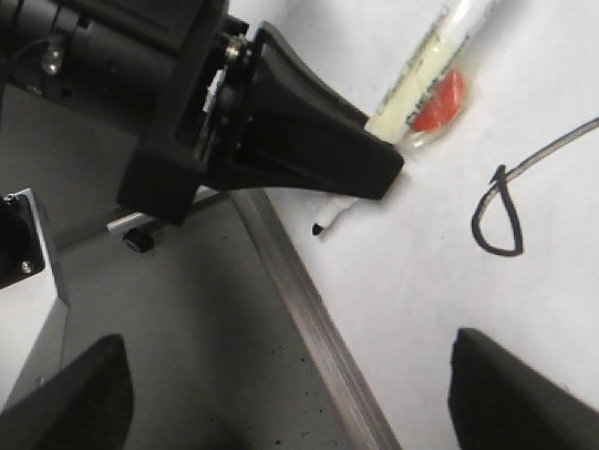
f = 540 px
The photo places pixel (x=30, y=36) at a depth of 17.5 cm.
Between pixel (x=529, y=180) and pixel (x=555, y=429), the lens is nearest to pixel (x=555, y=429).
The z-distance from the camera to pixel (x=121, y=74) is 18.2 cm.
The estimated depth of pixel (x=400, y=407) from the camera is 21.8 cm.
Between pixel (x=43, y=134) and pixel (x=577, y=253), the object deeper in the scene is pixel (x=43, y=134).
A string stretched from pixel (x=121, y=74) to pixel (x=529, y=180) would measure 14.7 cm.
